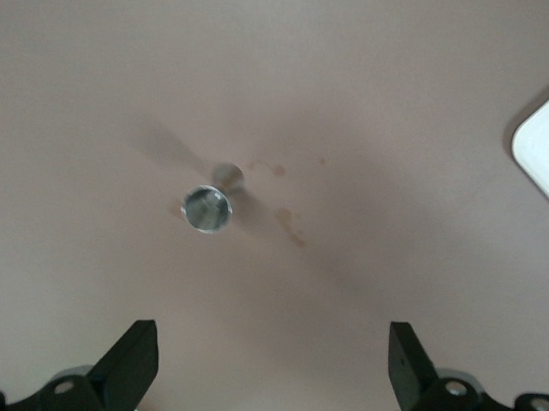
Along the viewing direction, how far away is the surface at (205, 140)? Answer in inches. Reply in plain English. The surface at (205, 140) lies at roughly 19.1 inches from the camera.
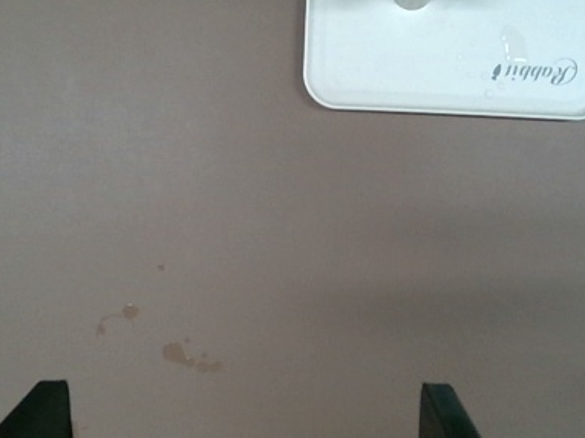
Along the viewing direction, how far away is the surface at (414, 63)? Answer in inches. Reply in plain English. The surface at (414, 63) lies at roughly 23.1 inches from the camera.
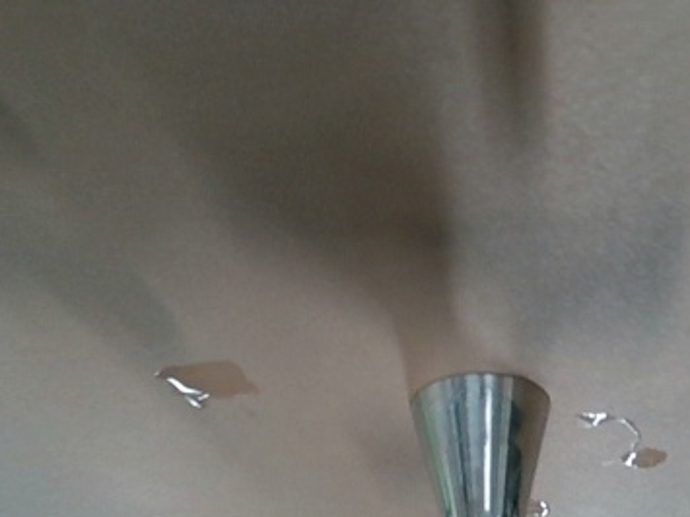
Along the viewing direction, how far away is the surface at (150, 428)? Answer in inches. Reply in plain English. The surface at (150, 428) lies at roughly 9.5 inches from the camera.
